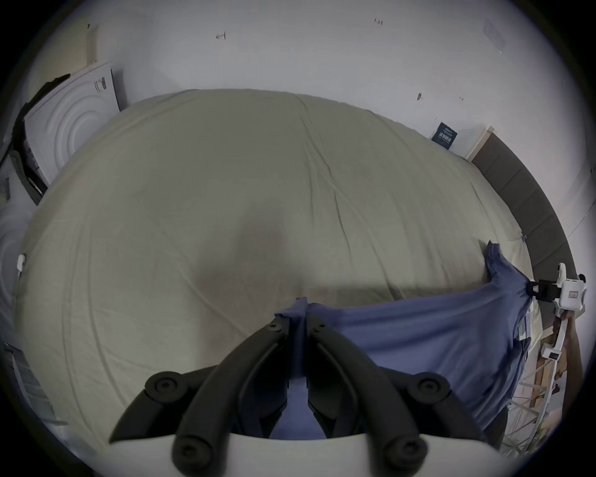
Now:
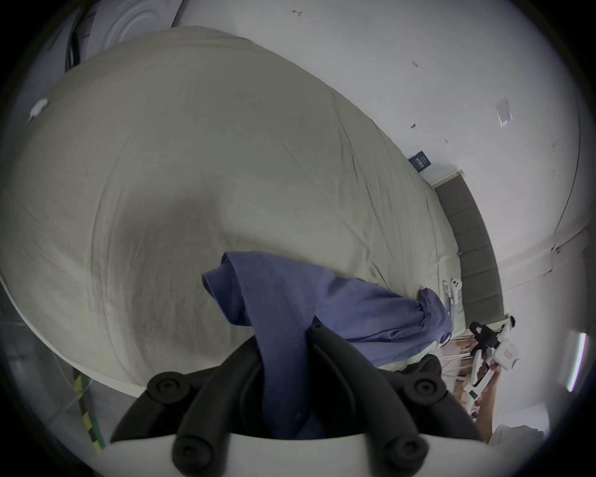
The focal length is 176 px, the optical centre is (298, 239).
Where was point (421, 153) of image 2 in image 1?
[442, 125]
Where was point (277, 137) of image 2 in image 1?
[194, 241]
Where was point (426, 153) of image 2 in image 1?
[447, 123]
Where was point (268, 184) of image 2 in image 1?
[184, 355]
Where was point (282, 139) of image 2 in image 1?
[203, 242]
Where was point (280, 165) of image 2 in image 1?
[198, 306]
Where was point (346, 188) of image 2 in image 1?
[348, 276]
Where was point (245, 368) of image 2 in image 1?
on the gripper
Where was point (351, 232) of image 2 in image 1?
hidden
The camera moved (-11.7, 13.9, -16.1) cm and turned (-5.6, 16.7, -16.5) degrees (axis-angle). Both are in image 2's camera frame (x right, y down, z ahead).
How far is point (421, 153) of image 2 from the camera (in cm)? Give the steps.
Match in image 1: (442, 125)
Lens distortion: too large to triangulate
Estimated depth ≈ 102.3 cm
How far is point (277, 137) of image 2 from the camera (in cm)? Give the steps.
Match in image 1: (194, 241)
Lens distortion: too large to triangulate
Estimated depth ≈ 29.5 cm
